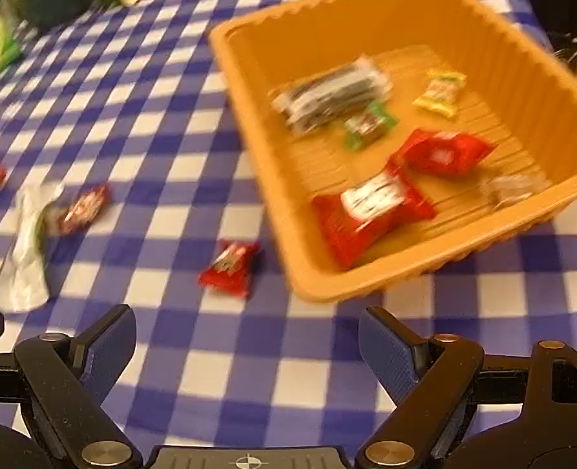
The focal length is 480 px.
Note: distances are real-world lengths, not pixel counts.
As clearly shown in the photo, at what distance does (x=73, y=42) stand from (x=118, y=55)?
0.391 ft

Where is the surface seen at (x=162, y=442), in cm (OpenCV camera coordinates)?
(-7.0, 12.1, 25.3)

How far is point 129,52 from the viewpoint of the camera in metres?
0.52

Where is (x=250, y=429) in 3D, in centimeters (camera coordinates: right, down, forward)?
(-1.9, 10.7, 25.1)

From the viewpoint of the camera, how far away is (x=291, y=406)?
0.25 metres

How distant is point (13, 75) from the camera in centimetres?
57.8

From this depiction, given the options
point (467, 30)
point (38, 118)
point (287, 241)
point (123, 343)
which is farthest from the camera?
point (38, 118)

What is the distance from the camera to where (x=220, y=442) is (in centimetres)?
24.8

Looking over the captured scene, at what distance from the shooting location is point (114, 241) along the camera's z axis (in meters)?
0.35

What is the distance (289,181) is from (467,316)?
0.435ft

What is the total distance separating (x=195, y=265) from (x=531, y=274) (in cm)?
21.8

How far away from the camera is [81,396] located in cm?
6.9

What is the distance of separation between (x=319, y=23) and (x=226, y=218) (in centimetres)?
19.1

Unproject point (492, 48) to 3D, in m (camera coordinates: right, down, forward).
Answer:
(0.159, -0.139, 0.328)

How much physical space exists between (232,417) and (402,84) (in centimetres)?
29.2

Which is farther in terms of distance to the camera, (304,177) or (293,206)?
(304,177)

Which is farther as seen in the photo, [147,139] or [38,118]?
[38,118]

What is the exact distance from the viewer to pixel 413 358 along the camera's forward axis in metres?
0.10

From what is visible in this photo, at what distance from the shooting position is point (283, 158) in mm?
313

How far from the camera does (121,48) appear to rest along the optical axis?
0.54 metres

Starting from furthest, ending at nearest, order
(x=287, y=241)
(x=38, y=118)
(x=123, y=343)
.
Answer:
(x=38, y=118) → (x=287, y=241) → (x=123, y=343)

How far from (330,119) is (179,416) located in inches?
9.70

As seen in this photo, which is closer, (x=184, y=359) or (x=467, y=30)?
(x=184, y=359)
